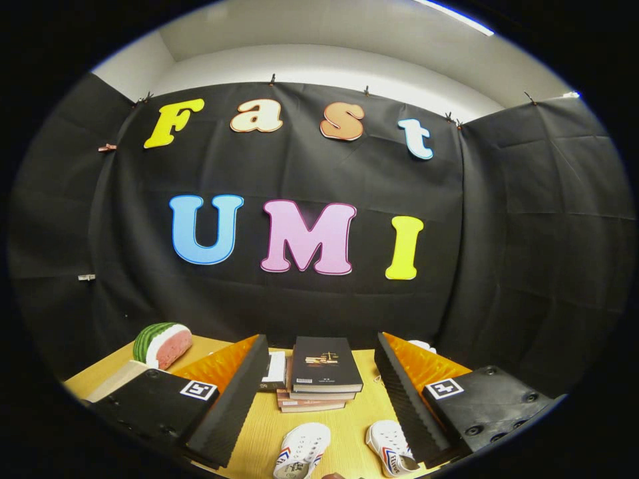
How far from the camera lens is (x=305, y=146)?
2.913 ft

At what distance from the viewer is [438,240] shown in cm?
99.1

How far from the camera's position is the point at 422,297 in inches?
38.12

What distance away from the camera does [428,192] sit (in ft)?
3.244

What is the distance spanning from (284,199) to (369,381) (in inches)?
32.63

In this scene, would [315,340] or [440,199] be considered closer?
[315,340]

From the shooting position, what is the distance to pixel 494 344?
0.721 metres

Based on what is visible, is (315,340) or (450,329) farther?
(450,329)

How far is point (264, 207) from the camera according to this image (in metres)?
0.869

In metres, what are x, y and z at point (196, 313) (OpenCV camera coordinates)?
(-0.557, 0.373, 0.815)

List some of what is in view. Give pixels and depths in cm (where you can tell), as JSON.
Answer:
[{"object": "table", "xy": [353, 426]}, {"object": "watermelon slice", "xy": [163, 344], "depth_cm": 46.0}]

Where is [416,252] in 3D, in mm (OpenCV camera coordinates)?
(459, 67, 964)

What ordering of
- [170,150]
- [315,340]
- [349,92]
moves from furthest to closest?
1. [349,92]
2. [170,150]
3. [315,340]

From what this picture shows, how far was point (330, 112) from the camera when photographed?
2.998 feet

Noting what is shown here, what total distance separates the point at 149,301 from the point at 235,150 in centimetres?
91.5

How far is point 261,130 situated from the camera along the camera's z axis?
869 millimetres

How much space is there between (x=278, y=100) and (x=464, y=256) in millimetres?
1363

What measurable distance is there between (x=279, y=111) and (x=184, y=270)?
3.133ft
